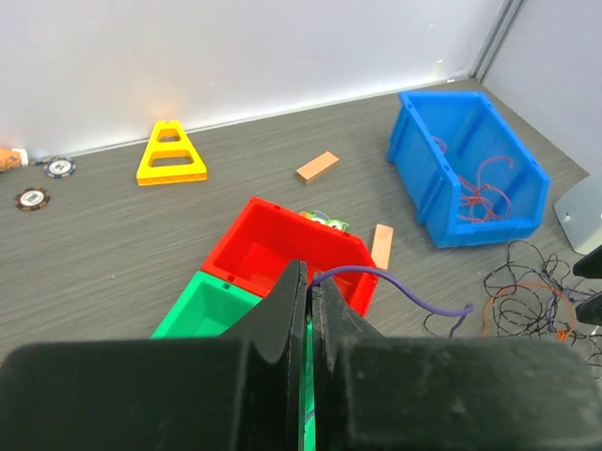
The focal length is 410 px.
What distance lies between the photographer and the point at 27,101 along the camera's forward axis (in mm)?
546

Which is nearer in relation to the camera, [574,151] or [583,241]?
[583,241]

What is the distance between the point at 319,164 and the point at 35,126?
0.405 meters

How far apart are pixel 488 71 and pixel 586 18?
8.88 inches

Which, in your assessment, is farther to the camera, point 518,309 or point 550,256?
point 550,256

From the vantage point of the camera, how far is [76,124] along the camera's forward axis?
0.598 meters

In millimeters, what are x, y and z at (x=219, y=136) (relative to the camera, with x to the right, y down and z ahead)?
(-133, -146, 674)

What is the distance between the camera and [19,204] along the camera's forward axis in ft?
1.768

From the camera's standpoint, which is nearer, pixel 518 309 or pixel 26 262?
pixel 26 262

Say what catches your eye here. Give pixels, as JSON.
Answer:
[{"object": "thin purple cable", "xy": [389, 278]}]

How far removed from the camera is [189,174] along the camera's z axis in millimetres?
594

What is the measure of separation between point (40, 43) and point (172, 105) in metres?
0.186

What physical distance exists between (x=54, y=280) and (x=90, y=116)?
25.3cm

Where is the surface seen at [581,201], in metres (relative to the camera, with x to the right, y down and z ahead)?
(0.437, -0.037, 0.610)

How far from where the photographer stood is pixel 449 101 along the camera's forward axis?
0.645 metres

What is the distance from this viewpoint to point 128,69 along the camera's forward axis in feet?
1.890

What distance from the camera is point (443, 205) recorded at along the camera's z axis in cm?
53.6

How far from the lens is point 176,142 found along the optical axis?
628 mm
